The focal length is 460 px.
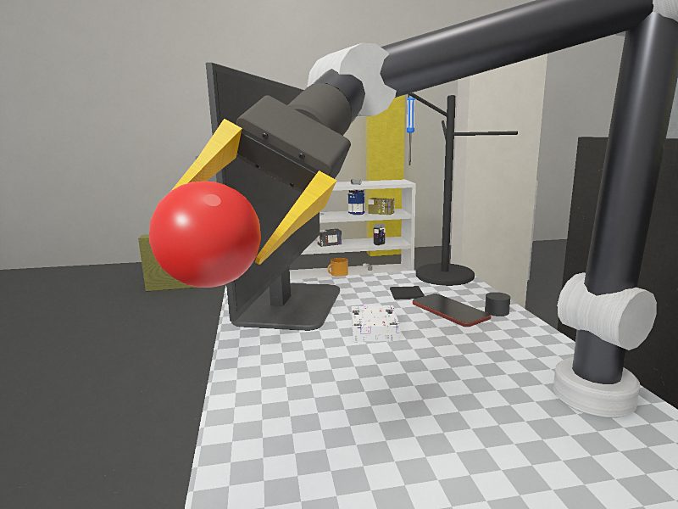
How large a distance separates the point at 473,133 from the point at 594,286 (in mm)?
501

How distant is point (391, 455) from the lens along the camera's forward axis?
48.7 cm

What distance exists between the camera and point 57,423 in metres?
1.791

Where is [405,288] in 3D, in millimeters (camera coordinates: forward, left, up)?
(970, -140, -72)

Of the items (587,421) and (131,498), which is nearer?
(587,421)

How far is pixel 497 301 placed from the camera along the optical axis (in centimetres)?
82.7

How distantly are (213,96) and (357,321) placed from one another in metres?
0.405

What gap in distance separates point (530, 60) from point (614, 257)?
186.6 cm

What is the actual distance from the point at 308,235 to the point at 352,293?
16.6 cm

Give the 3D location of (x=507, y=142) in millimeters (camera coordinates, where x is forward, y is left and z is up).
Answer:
(2143, -784, 523)

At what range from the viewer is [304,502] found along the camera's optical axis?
42.9cm

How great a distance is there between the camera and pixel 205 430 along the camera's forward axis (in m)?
0.536

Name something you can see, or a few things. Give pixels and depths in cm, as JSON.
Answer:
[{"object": "cylinder", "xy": [497, 304], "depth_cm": 82.8}, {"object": "phone", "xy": [452, 310], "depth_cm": 84.6}, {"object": "screwdriver", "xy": [410, 120], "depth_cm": 92.0}, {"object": "box", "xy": [375, 323], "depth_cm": 74.7}]

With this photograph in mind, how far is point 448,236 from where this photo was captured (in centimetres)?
102.7

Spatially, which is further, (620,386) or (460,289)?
(460,289)

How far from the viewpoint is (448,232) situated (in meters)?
1.025

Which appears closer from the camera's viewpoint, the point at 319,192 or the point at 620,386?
the point at 319,192

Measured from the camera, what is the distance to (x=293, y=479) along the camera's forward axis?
457 mm
